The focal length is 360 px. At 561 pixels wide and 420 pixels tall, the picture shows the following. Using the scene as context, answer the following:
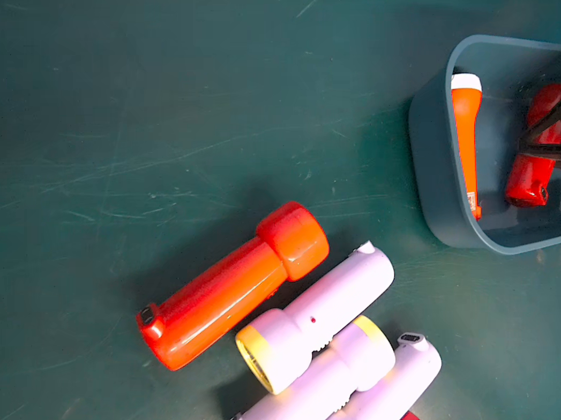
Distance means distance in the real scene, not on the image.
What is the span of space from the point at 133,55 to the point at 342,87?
150mm

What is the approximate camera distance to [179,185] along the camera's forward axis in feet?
0.837

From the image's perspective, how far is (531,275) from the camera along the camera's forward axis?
13.73 inches

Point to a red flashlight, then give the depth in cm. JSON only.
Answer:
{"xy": [532, 177], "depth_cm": 32.3}

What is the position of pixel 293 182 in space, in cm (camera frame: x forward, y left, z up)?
(27.9, -1.2, 1.8)

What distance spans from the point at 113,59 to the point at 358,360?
24.2 cm

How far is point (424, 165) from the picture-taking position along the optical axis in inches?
11.67

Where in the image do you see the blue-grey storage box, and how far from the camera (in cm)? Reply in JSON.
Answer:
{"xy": [426, 178], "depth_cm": 29.4}

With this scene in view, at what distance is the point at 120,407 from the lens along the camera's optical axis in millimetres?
232

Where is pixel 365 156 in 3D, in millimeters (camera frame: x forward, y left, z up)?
(300, -73, 42)

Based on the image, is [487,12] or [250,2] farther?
[487,12]

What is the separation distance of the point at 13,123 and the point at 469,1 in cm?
39.9

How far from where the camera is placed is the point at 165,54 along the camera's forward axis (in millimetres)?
264

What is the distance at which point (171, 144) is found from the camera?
25.7 cm

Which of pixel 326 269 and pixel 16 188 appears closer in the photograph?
pixel 16 188

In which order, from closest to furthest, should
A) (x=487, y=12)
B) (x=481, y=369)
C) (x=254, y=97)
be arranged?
(x=254, y=97) → (x=481, y=369) → (x=487, y=12)

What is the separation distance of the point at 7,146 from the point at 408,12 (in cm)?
31.9

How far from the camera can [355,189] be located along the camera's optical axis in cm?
29.3

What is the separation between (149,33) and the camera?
0.263 meters
